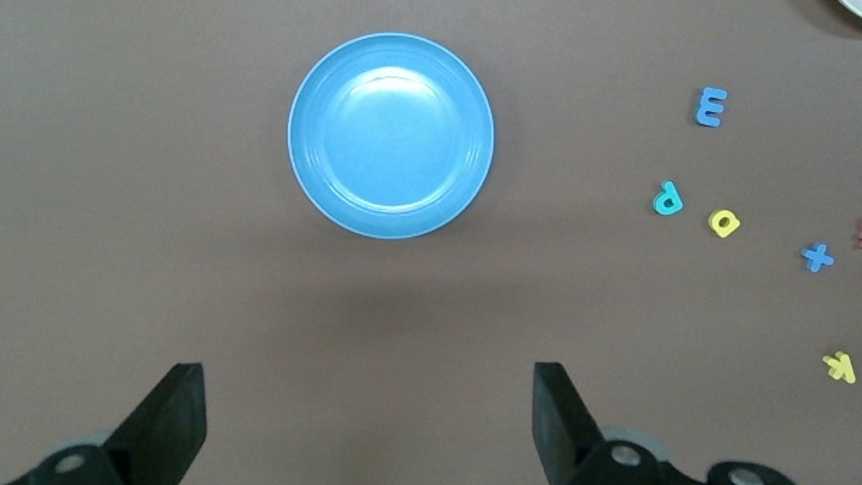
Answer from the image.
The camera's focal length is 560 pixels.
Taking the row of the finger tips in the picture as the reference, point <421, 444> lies below it.
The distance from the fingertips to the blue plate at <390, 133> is 397 millimeters.
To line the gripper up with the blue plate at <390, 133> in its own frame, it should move 5 millimeters to the left and 59 millimeters up.
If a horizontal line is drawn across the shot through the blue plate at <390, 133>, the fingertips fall below it.
